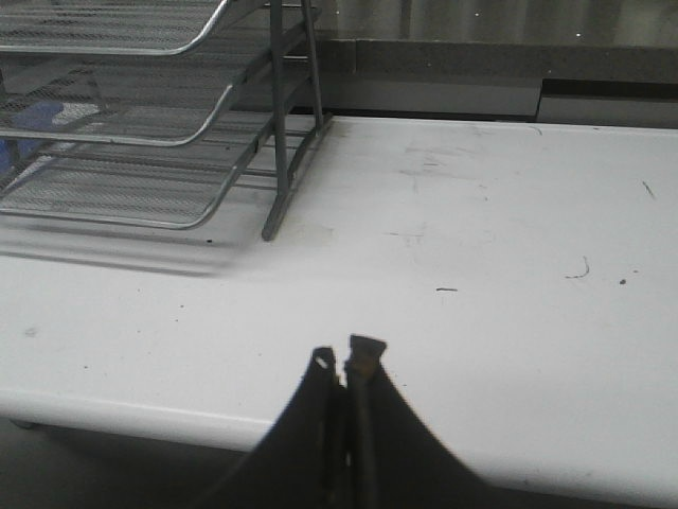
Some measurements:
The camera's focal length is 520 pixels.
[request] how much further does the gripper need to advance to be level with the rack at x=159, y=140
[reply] Around 0.268 m forward.
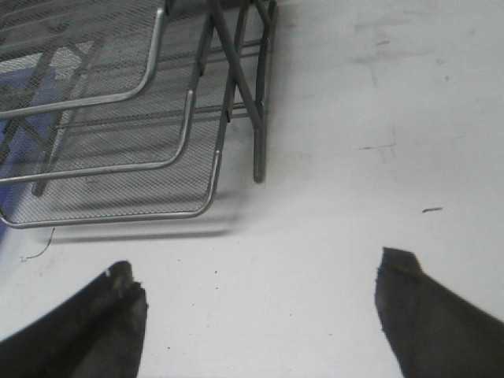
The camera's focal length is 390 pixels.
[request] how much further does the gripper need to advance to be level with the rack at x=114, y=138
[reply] Around 0.360 m forward.
